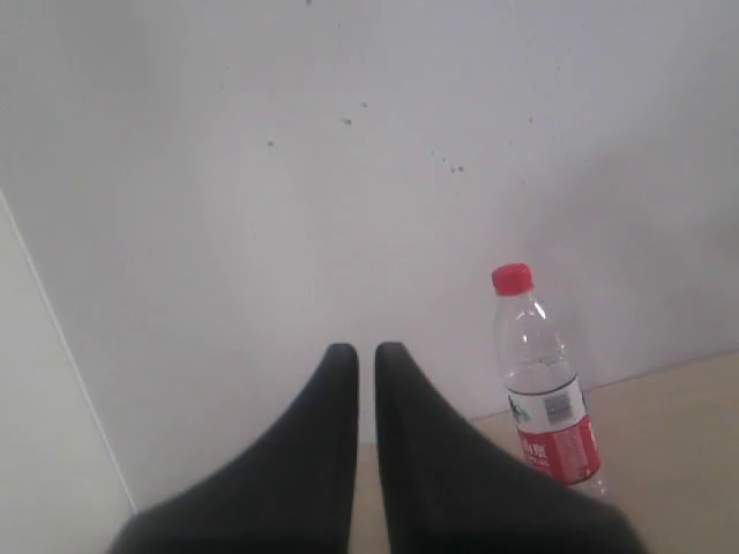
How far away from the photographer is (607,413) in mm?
654

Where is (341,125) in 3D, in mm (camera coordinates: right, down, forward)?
(-30, -149, 670)

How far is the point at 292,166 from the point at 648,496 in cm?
49.4

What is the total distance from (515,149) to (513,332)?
272 millimetres

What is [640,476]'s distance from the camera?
1.769ft

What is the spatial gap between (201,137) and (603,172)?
47.5 cm

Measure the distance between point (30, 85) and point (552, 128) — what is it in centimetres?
60.5

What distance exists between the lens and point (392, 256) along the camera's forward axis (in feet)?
2.282

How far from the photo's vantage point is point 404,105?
2.188 ft

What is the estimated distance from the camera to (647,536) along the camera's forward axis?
1.529 ft

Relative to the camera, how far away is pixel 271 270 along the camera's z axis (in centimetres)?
69.9

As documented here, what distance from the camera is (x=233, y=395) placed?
0.728 m

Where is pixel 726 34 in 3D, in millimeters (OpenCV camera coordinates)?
(406, -245, 647)

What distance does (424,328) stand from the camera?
27.95 inches

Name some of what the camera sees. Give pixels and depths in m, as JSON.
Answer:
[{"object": "white wall", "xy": [345, 140], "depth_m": 0.673}]
